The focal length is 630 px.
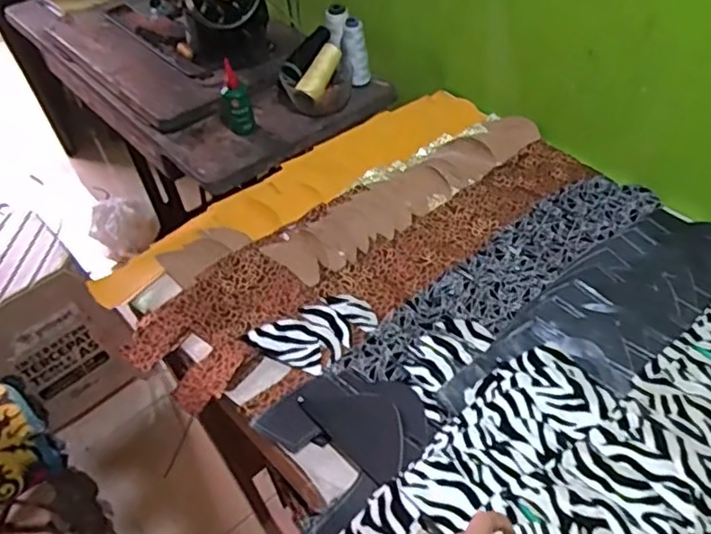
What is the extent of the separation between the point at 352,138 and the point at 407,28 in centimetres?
26.9

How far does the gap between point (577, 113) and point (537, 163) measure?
0.092 meters

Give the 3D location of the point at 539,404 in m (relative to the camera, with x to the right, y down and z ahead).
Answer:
(0.192, 0.143, 0.632)

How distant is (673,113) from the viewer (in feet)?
2.531

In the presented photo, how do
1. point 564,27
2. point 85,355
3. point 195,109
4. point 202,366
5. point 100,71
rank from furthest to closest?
point 85,355
point 100,71
point 195,109
point 564,27
point 202,366

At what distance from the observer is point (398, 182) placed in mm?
918

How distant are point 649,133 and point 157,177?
1.348 m

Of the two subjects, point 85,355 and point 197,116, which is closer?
point 197,116

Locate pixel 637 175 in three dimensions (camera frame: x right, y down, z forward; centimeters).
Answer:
(40.4, -13.1, 86.1)

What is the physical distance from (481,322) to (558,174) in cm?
31.0

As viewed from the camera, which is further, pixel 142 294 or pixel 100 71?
pixel 100 71

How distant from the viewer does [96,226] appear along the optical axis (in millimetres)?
1926

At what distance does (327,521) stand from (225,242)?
424mm

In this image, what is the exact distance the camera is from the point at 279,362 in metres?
0.737

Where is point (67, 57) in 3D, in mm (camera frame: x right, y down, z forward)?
(-564, -414, 1309)

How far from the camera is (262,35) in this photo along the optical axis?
4.000 ft

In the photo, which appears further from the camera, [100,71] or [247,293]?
[100,71]

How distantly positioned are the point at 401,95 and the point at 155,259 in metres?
0.590

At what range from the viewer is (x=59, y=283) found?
1444 millimetres

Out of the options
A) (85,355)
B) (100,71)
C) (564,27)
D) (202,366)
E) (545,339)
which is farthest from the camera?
(85,355)

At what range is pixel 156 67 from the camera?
1233 mm

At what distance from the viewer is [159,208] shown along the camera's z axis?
6.031ft

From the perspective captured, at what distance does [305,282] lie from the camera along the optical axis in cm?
81.1
